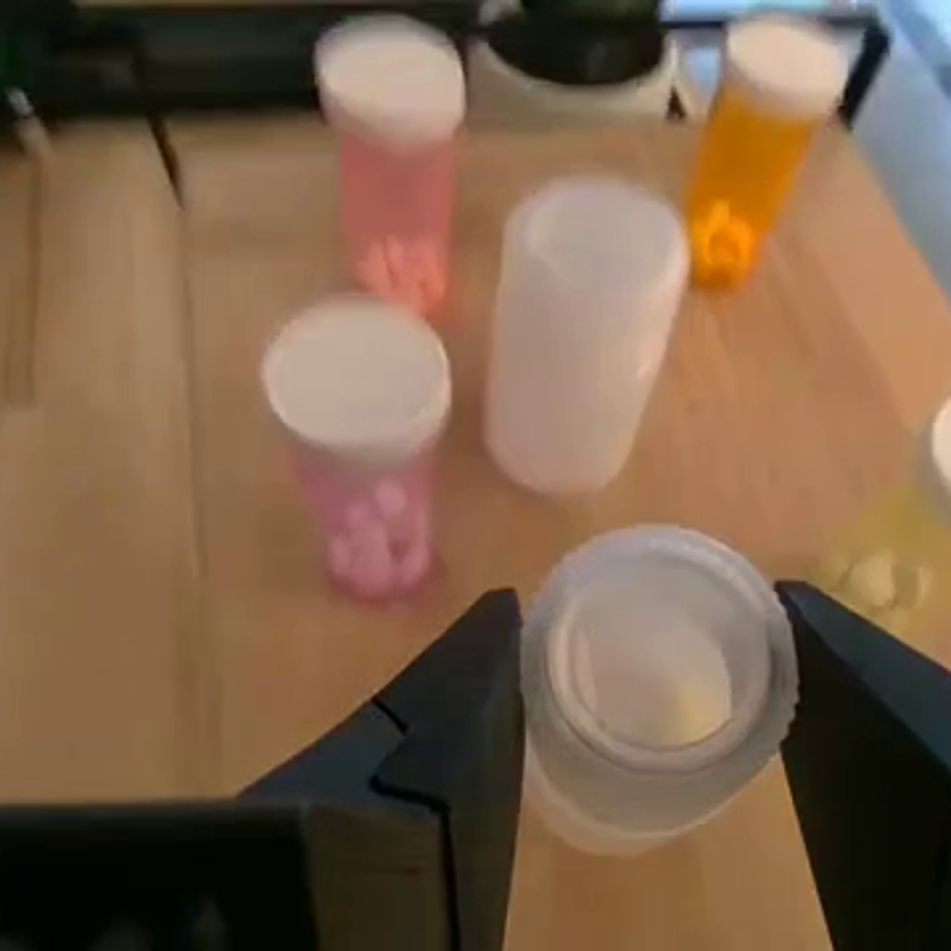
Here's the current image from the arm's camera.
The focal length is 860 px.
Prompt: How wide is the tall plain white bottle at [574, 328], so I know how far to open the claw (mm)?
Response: About 32 mm.

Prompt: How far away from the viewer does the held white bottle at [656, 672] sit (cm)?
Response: About 9.6 cm.

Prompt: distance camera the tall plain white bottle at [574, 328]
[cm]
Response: About 14.4 cm.

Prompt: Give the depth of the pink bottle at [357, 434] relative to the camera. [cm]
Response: About 11.9 cm.

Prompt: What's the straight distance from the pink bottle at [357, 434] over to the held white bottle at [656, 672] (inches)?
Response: About 2.1 in.

